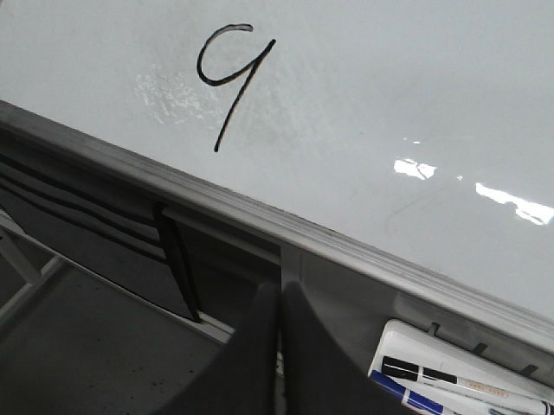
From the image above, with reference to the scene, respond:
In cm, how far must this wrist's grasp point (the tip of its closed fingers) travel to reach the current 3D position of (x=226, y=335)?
60.0

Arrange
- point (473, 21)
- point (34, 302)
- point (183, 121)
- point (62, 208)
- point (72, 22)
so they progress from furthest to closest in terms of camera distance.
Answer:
1. point (34, 302)
2. point (62, 208)
3. point (72, 22)
4. point (183, 121)
5. point (473, 21)

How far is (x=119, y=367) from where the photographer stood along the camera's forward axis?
1.08 metres

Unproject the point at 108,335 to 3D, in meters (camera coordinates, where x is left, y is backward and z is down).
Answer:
(0.459, -1.140, 0.365)

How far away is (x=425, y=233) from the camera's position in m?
0.27

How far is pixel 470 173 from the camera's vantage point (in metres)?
0.25

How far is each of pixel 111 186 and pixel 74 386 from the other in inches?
32.49

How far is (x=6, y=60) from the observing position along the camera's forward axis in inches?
15.02

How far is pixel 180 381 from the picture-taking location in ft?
3.45

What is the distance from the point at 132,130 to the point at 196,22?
0.325ft

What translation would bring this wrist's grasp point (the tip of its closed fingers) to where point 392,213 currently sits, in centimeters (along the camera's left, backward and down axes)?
(-7.2, -15.7, -2.2)

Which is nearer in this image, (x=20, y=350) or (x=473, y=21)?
(x=473, y=21)

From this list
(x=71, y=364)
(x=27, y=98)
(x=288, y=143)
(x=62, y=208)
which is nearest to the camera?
(x=288, y=143)

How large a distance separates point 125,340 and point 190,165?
956 millimetres

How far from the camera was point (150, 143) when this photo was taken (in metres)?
0.34

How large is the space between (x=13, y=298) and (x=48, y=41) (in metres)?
1.02

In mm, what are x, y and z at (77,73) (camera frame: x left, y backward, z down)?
(169, -356, -105)

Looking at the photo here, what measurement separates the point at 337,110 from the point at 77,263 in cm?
64.2

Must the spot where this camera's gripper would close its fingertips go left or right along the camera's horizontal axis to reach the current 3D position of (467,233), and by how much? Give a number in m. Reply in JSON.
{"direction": "right", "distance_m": 0.112}

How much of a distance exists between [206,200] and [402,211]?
0.14 m

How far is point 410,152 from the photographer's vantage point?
0.27 m

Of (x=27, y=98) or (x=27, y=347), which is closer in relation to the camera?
(x=27, y=98)

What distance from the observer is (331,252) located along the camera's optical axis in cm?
28.8

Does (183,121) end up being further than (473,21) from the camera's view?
Yes

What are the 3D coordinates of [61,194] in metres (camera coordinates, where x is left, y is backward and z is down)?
(0.280, -0.545, -0.006)

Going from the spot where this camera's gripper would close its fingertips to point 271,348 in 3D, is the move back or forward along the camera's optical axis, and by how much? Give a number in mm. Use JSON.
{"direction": "back", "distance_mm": 36}

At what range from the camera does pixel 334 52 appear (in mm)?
275
